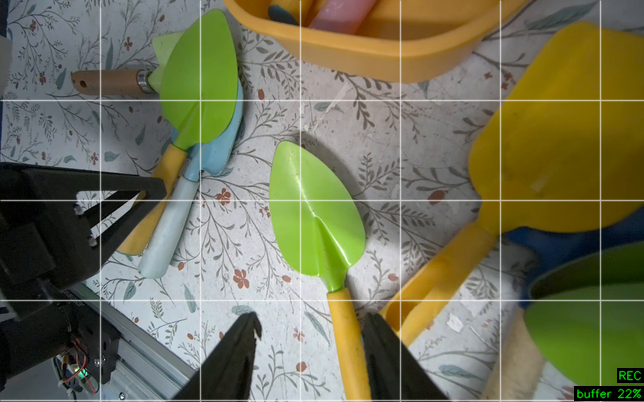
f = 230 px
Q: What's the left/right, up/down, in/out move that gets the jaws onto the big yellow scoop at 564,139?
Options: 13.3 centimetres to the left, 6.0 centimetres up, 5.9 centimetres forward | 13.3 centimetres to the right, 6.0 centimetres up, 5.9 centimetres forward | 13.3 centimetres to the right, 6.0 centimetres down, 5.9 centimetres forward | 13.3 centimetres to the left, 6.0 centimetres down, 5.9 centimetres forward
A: 13.3 centimetres to the right, 6.0 centimetres up, 5.9 centimetres forward
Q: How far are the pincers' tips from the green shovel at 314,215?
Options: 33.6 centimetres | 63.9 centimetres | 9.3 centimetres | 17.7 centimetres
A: 9.3 centimetres
